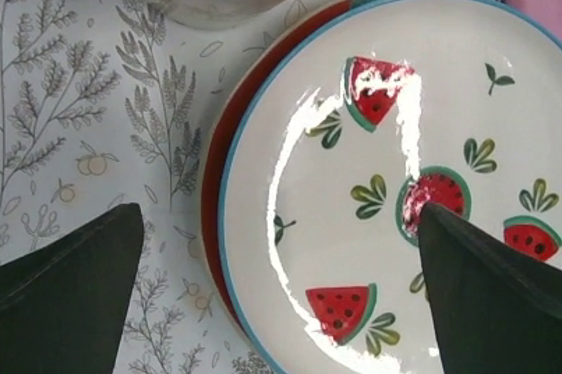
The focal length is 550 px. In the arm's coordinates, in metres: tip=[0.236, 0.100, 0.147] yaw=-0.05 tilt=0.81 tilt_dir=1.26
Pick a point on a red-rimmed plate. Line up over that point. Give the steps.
Red-rimmed plate: pixel (215, 182)
Where the gripper would land: (229, 172)
Offset right in the picture ≈ -0.004 m
Offset up in the picture ≈ -0.007 m
Picture right, in the arm's axes = (cos(yaw), sin(yaw)) = (cos(-0.05), sin(-0.05)) = (0.999, -0.050)
Picture up, in the arm's axes = (-sin(yaw), cos(yaw)) = (0.050, 0.999)
Move = offset right × picture right + offset up × picture up = -0.004 × (0.999, -0.050) + (-0.007) × (0.050, 0.999) = (-0.004, -0.007) m
New position = tip + move = (0.236, 0.100) + (-0.004, -0.007) = (0.232, 0.093) m
Distance to move = √((-0.004)² + (-0.007)²) = 0.008 m
Already lined up (within 0.02 m)? 0.008 < 0.02, so yes
